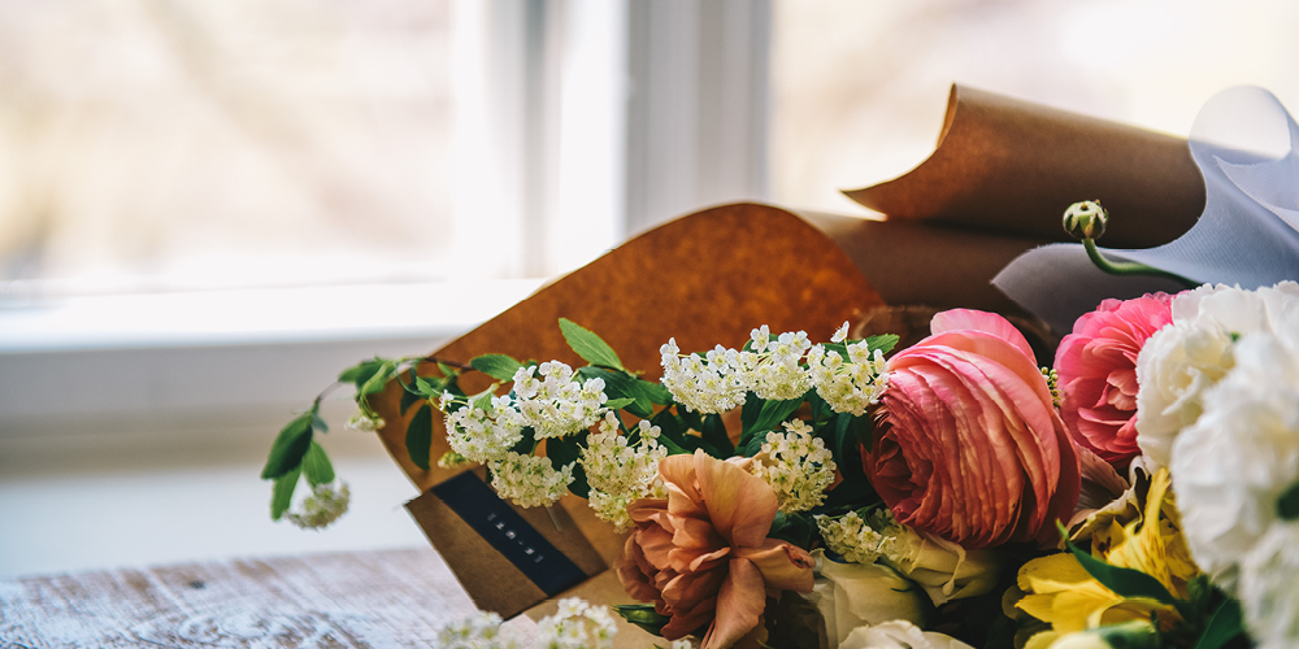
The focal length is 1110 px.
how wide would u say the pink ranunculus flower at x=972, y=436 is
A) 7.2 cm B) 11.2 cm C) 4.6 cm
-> A
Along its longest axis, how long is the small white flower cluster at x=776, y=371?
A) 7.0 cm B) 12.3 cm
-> A
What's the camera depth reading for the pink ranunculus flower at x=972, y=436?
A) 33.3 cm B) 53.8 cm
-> A
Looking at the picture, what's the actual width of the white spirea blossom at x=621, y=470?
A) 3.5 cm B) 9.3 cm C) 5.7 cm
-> A
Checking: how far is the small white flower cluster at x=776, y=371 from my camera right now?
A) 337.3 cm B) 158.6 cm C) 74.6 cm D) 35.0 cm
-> D
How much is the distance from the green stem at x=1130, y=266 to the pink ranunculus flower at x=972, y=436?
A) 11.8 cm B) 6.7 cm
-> A
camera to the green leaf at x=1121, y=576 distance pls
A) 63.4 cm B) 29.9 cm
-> B
